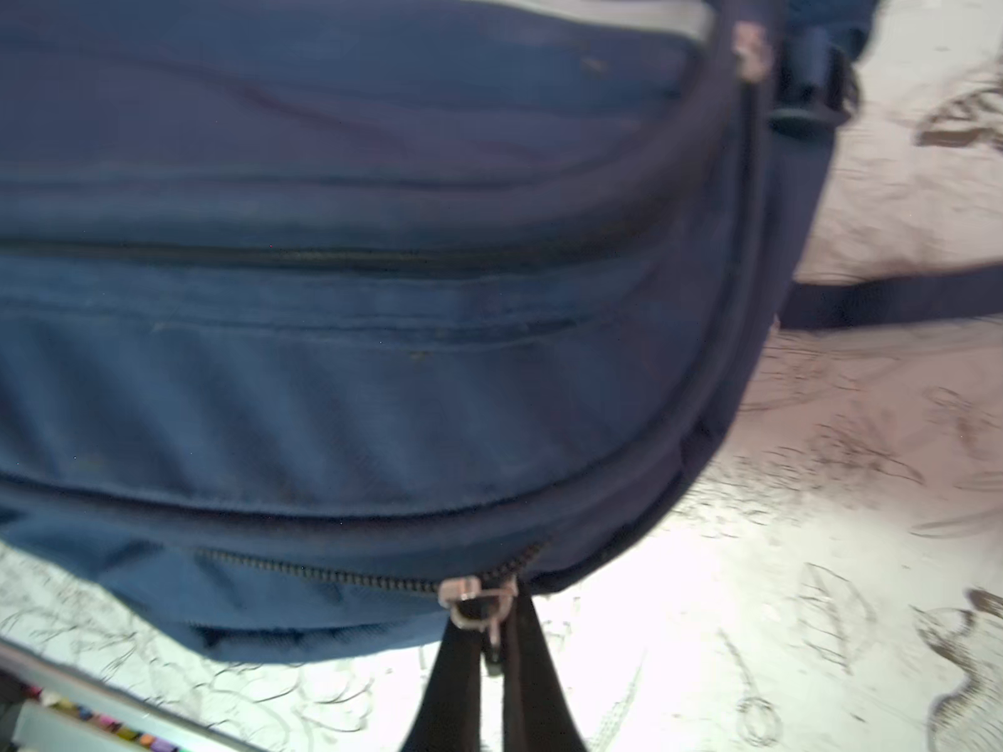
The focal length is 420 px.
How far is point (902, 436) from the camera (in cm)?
20.5
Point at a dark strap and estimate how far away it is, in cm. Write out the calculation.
Location: (920, 291)
Opposite edges: (910, 276), (914, 322)
Span in the image = √((914 − 910)² + (322 − 276)²) = 46 px
Actual span ≈ 2.1 cm
Distance from the camera = focal length × actual span / span in the image = 420 × 2.1 / 46 = 19.2 cm
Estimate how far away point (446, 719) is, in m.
0.06
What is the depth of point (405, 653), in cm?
21.5
